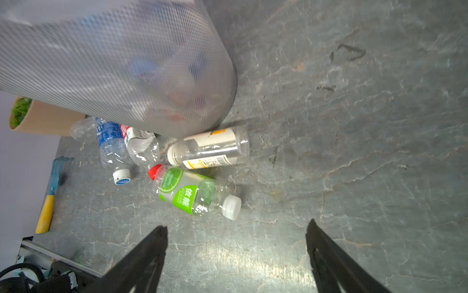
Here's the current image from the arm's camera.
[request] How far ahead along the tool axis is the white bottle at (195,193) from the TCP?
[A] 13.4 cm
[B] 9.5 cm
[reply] A
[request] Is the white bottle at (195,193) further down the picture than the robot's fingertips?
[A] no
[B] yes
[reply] A
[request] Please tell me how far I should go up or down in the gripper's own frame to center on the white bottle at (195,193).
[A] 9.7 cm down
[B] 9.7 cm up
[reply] A
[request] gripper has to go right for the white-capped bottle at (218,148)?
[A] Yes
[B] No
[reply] B
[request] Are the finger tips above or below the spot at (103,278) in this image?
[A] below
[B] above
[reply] B
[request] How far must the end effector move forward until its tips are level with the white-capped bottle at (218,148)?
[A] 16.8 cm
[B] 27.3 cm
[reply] A
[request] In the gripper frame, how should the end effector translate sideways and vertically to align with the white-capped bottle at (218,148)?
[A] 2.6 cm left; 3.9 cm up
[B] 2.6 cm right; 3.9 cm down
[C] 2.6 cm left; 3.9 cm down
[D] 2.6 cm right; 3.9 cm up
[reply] C
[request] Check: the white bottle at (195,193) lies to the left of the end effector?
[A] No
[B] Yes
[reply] B
